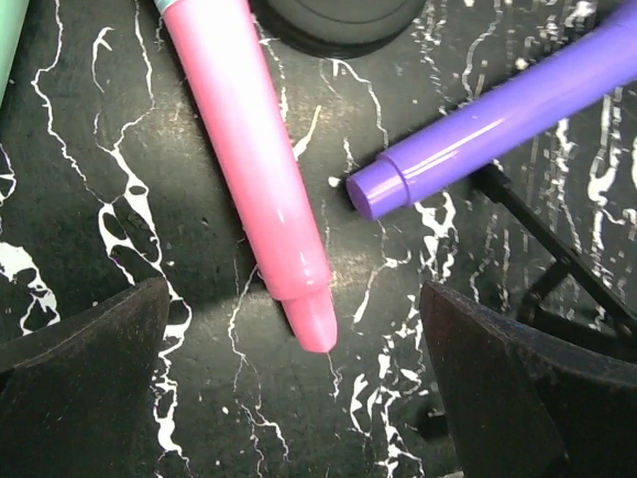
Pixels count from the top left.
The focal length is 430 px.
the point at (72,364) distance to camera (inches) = 3.4
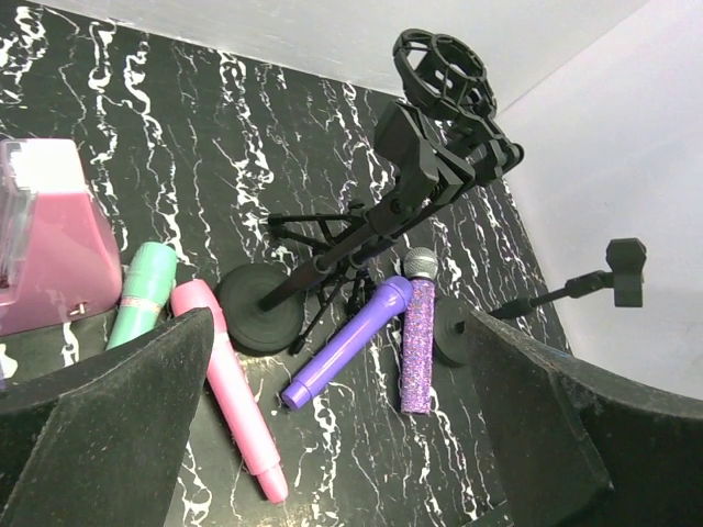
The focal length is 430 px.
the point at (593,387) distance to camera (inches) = 3.2
